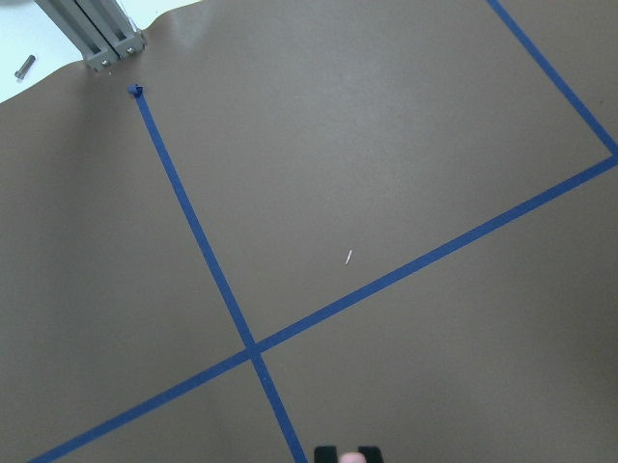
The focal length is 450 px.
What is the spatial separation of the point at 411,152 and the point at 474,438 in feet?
0.872

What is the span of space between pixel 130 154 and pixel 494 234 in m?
0.387

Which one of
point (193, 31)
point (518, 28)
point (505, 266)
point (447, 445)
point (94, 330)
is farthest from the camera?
point (193, 31)

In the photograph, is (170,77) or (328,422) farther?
(170,77)

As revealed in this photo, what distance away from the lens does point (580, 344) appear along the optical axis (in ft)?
1.247

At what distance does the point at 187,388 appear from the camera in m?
0.412

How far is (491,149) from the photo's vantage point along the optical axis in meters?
0.441

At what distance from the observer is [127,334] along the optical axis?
433 mm

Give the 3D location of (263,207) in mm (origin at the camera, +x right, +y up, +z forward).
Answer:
(-48, 23, 454)

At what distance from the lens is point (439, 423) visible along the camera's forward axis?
1.236ft

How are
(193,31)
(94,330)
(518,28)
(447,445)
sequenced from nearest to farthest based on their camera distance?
(447,445) → (94,330) → (518,28) → (193,31)

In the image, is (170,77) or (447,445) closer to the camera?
(447,445)

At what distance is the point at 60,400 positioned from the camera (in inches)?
16.65

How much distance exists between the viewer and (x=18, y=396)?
429mm

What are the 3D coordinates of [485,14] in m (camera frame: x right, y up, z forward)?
(0.191, 0.235, 0.486)

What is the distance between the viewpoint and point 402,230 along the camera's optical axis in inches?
16.89

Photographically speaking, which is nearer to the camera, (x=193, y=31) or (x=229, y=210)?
(x=229, y=210)

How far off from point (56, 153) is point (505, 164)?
48.2 cm

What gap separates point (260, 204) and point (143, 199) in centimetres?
12.7

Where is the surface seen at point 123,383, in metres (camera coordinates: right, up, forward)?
(-0.176, -0.145, 0.420)

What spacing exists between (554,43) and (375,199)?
0.830 feet

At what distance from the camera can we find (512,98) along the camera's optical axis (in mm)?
453
